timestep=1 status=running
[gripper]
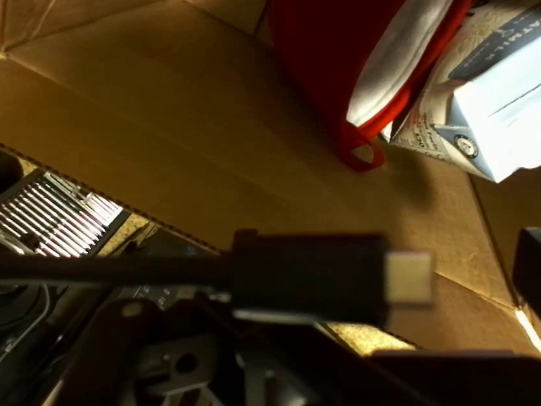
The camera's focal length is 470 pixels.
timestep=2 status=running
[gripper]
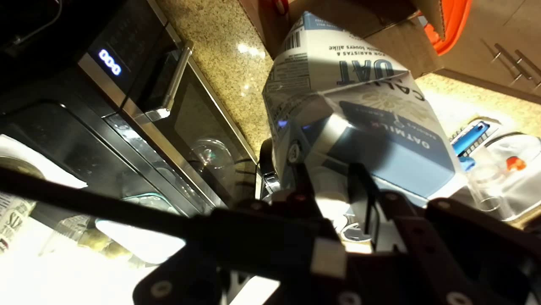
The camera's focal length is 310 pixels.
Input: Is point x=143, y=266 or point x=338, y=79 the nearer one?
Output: point x=338, y=79
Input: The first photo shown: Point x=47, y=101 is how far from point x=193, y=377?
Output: roughly 0.155 meters
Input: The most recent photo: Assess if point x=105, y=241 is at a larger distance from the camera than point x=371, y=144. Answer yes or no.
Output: yes
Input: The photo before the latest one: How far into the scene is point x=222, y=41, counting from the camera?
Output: roughly 0.397 meters
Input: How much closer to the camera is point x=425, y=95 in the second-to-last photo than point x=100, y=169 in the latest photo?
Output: 0.214 meters
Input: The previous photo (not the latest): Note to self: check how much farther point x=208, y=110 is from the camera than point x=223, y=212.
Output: roughly 0.083 meters
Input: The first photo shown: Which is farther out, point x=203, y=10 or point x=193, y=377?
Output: point x=203, y=10
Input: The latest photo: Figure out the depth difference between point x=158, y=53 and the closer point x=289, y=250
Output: roughly 0.458 meters
